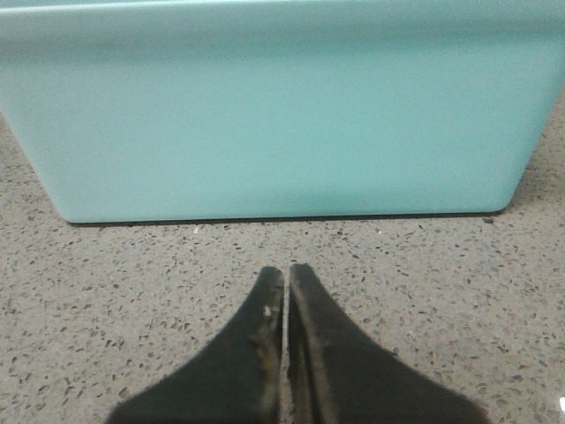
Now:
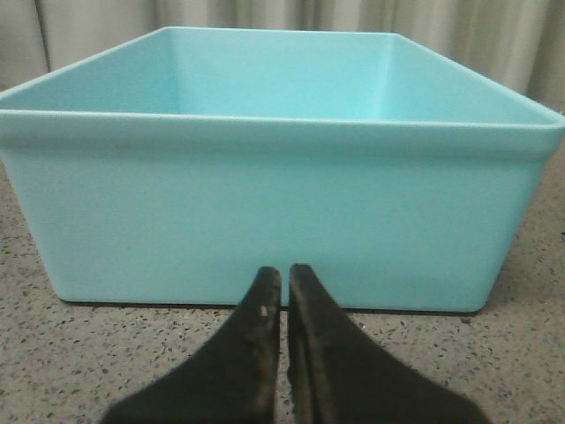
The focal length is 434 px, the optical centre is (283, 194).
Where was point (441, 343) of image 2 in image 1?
[463, 243]
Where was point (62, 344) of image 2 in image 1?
[71, 264]
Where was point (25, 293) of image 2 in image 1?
[30, 218]
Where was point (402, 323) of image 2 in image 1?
[420, 227]
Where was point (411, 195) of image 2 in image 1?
[430, 83]
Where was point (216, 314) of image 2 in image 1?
[226, 227]
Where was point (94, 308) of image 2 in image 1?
[101, 228]
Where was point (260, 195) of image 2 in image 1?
[262, 94]
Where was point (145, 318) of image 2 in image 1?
[154, 235]
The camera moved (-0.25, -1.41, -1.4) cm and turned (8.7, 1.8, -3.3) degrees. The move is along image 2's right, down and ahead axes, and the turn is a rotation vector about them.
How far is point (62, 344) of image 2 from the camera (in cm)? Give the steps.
Same point in image 1: (71, 264)
Lens distortion: small
Corrected for the turn = (71, 264) rotated by (-8.7, -1.8, 3.3) degrees = (40, 322)
Disparity in x = 40 - 62 = -22 px
Pixels from centre = 40 - 283 = -243 px
Depth = (focal length × move right - pixels from centre × move ahead) / disparity = (434 × (-0.25) - (-243) × (-1.4)) / (-22) = (-108.5 - 340.2) / (-22) = -448.7 / (-22) = 20.4 cm
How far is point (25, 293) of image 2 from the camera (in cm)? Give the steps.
Same point in image 1: (30, 218)
Lens distortion: small
Corrected for the turn = (30, 218) rotated by (-8.7, -1.8, 3.3) degrees = (4, 271)
Disparity in y = 271 - 293 = -22 px
Pixels from centre = 271 - 194 = 77 px
Depth = (focal length × move down - pixels from centre × move ahead) / disparity = (434 × (-1.41) - 77 × (-1.4)) / (-22) = (-611.94 - (-107.8)) / (-22) = -504.14 / (-22) = 22.9 cm
